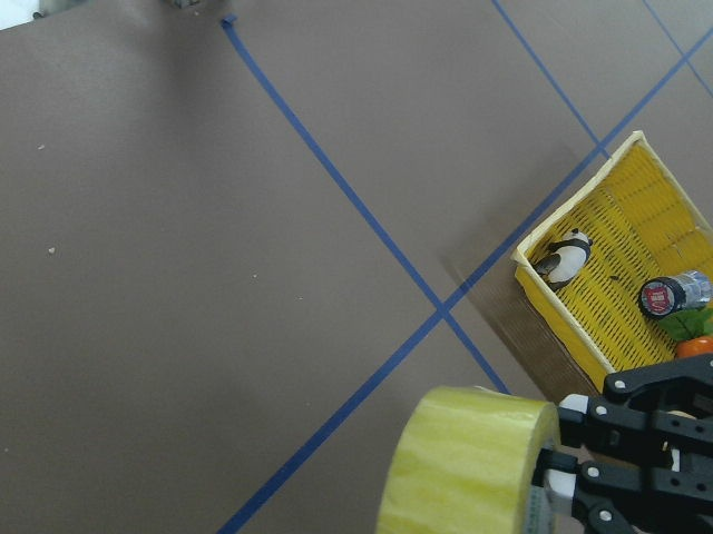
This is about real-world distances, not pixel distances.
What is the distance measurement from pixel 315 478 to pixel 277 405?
6.4 cm

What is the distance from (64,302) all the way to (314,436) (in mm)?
208

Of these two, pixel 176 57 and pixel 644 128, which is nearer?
pixel 176 57

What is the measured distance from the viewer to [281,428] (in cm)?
39.9

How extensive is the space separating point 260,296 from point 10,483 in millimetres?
203

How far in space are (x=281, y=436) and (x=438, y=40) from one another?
49.5 centimetres

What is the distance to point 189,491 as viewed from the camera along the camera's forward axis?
35.7 centimetres

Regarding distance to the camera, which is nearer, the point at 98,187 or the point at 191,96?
the point at 98,187

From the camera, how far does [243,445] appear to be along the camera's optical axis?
38.2cm

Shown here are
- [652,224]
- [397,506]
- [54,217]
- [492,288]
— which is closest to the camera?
[397,506]

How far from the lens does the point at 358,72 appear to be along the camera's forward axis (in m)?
0.550

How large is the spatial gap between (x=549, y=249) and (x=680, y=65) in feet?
2.036

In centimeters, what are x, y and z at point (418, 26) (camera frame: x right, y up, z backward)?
(7.4, 29.2, -61.9)

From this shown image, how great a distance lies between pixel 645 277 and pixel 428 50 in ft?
1.302

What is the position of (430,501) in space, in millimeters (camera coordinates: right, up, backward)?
(26, -82, -183)

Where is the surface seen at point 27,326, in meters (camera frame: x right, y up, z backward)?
(-0.217, -0.038, -0.340)

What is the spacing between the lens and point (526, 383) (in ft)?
1.745

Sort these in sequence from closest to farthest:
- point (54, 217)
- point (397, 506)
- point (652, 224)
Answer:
point (397, 506) < point (54, 217) < point (652, 224)

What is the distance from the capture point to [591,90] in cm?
76.4

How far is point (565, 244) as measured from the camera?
1.935 ft

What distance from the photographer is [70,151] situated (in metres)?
0.385

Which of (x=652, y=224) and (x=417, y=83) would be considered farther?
(x=652, y=224)

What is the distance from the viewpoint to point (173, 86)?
1.448 feet
